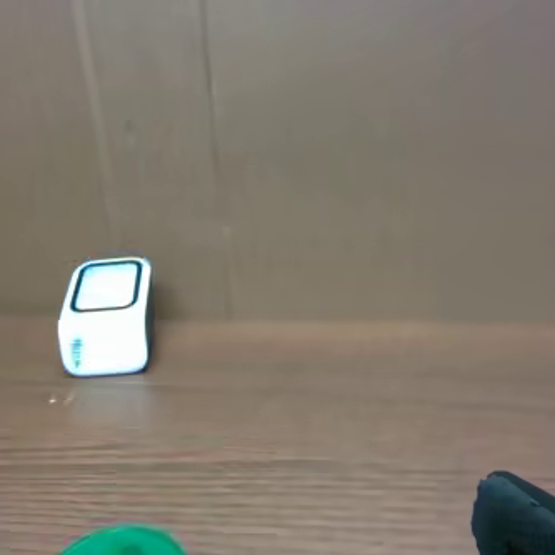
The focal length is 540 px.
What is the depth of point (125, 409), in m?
0.495
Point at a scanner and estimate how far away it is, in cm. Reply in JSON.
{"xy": [104, 317], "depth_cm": 54.6}
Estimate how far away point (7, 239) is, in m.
0.717
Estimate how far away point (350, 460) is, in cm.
39.9
